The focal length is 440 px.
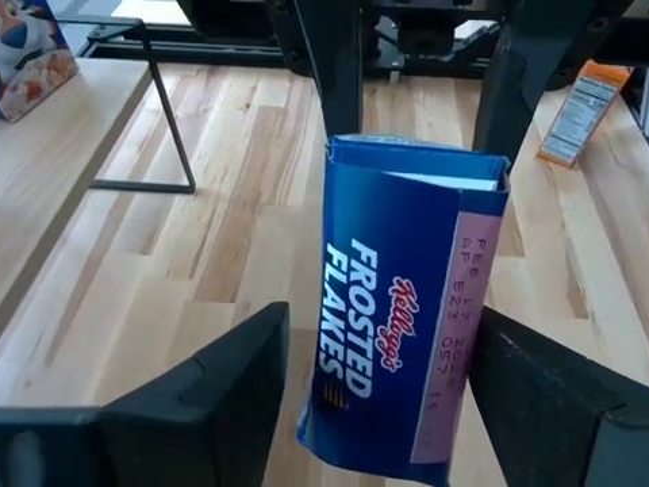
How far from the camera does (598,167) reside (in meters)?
0.494

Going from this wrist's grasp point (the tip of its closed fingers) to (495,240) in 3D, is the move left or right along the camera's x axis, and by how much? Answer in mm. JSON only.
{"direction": "right", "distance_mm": 19}

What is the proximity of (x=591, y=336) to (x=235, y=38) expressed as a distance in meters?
0.360

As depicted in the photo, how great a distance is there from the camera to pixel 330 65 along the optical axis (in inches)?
5.00

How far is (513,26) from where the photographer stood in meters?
0.118

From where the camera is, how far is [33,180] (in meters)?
0.272

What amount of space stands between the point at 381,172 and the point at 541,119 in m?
0.554

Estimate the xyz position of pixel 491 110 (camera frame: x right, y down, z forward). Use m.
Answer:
(0.047, -0.037, 0.121)

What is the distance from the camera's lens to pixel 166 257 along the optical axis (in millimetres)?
420

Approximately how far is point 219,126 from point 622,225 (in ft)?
1.528

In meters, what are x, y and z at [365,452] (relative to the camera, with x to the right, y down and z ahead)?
(0.009, 0.045, 0.094)

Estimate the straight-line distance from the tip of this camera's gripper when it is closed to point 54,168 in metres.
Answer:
0.259

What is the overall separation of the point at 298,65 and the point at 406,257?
0.112 meters

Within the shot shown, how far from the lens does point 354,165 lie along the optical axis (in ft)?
0.286

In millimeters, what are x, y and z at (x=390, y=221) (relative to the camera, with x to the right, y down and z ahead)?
(13, -4, 83)

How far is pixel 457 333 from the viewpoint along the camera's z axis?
0.282 ft

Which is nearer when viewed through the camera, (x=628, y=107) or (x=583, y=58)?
(x=583, y=58)

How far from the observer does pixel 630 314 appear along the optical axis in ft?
1.229

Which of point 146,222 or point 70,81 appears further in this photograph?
point 146,222

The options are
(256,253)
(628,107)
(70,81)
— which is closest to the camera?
(70,81)

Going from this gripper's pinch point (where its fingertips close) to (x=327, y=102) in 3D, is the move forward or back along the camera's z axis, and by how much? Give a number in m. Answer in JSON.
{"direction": "forward", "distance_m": 0.019}

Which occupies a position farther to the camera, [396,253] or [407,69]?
[407,69]

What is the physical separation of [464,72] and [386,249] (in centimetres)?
59.9

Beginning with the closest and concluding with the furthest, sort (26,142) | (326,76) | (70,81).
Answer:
(326,76) < (26,142) < (70,81)

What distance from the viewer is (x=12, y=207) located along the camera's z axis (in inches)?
10.19

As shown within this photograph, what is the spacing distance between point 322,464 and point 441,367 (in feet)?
0.842

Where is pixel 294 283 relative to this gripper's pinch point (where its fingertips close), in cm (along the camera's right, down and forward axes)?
(-4.2, 1.6, 29.2)
